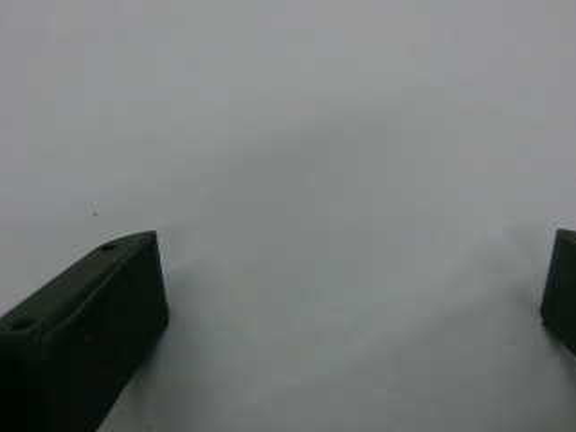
Checking: how far is pixel [539, 29] from my camera right now (centimetres)? 14.3
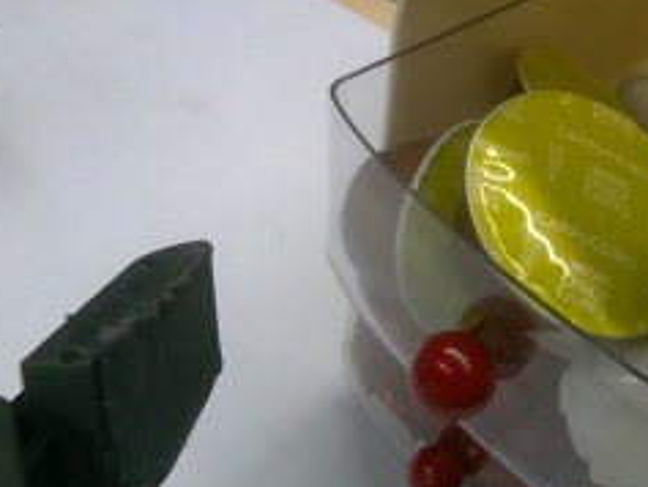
Checking: how far is pixel [293, 113] from my camera right now (centimetres)? 39.5
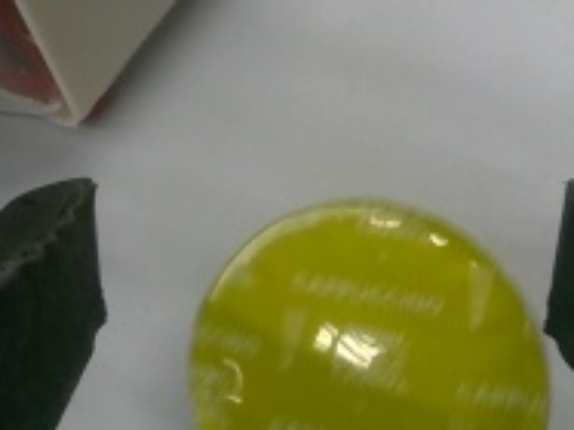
Checking: how far is pixel [465, 62] from my camera right now (centimetres)? 17.2
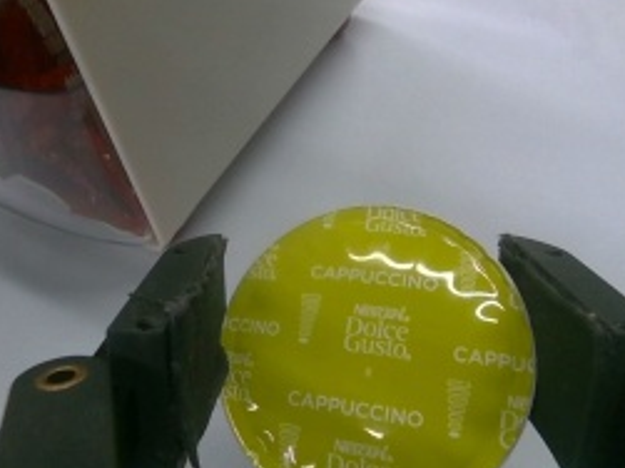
Checking: how far is pixel [588, 11] from my camera right now (centimetres)? 25.4
